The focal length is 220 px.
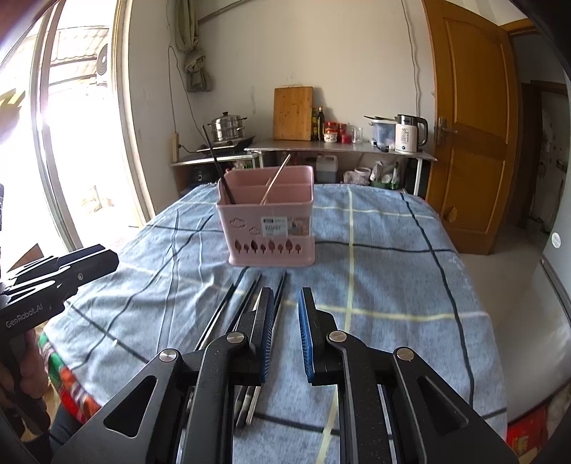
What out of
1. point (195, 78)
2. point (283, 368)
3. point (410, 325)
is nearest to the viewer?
point (283, 368)

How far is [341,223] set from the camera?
0.459m

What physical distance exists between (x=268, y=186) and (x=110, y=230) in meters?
2.845

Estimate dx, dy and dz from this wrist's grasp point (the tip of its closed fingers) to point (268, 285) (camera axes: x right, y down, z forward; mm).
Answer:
(-24, 32, 193)

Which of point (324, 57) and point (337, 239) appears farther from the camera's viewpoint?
point (324, 57)

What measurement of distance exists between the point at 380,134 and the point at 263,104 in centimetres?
95.3

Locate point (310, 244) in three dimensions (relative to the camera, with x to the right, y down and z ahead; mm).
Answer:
(42, 7, 346)

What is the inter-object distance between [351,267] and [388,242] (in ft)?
0.359

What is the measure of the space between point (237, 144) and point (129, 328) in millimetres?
1387

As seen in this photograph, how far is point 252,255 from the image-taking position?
36.2 centimetres

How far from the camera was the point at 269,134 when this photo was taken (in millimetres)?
1661

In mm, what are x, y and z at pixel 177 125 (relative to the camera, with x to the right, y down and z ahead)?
(-846, -907, 1423)

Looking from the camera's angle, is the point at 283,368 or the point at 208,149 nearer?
the point at 283,368

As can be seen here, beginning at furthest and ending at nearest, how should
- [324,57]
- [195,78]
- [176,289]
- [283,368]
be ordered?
[195,78], [324,57], [176,289], [283,368]

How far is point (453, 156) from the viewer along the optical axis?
3.406 ft

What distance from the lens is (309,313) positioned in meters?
0.098

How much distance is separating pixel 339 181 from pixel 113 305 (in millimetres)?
1610

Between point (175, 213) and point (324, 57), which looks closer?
point (175, 213)

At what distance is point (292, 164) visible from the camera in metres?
1.622

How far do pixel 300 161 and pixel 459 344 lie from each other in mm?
1605

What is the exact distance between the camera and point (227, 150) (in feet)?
4.510

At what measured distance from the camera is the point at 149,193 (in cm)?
135.4

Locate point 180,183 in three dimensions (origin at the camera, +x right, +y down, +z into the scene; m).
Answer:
(-0.850, -0.461, 1.611)

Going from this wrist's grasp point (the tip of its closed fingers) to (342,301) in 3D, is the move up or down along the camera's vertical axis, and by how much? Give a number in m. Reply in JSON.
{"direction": "down", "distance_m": 0.047}

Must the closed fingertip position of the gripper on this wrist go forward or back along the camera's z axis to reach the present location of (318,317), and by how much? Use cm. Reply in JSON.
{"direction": "back", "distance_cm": 3.2}

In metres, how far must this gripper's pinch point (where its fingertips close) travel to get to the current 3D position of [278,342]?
0.139

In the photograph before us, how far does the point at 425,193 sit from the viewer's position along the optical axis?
1.266 metres
